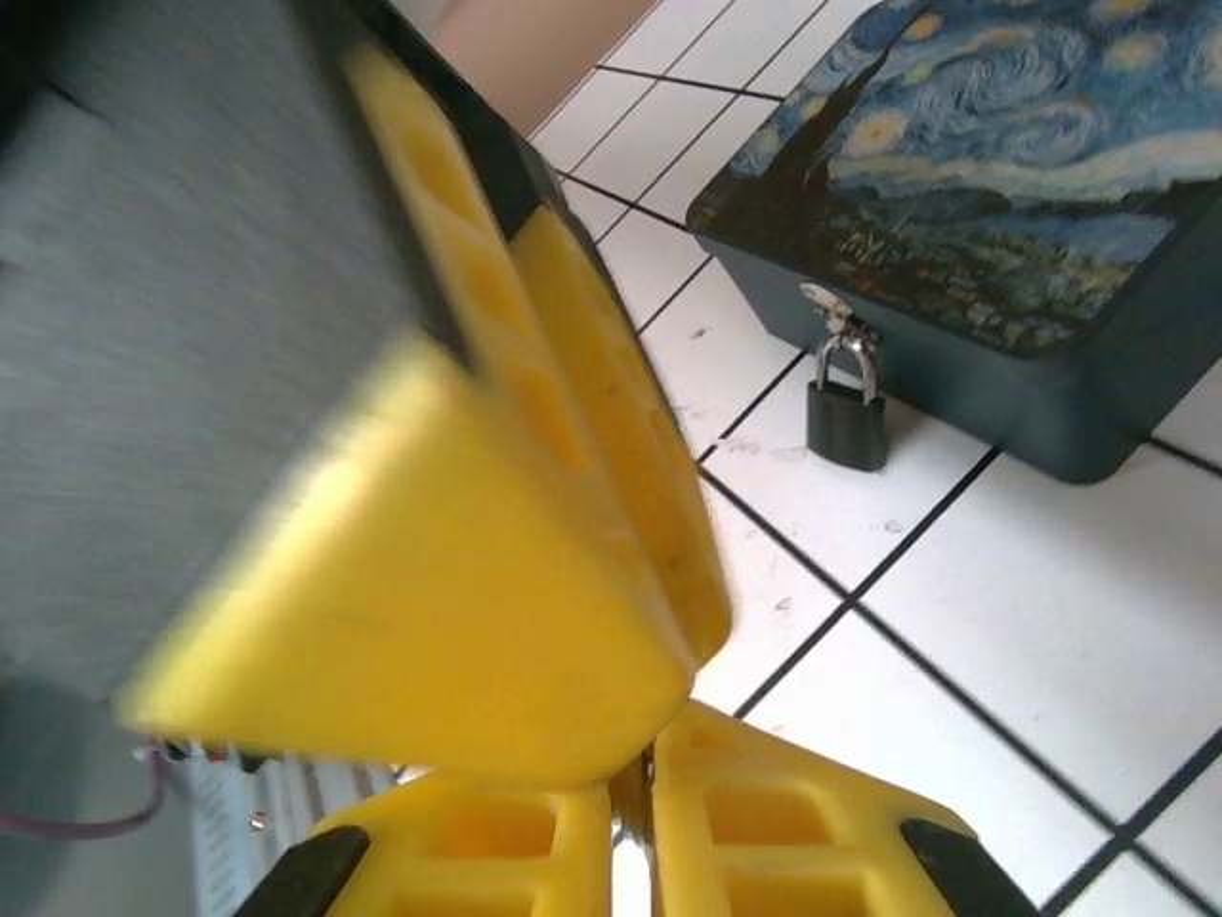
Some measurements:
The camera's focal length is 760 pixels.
width across the dark padlock	28 mm
the dark padlock distance from viewpoint	277 mm
the dark padlock real-world length	51 mm
distance from camera to the swirl-painted box	229 mm
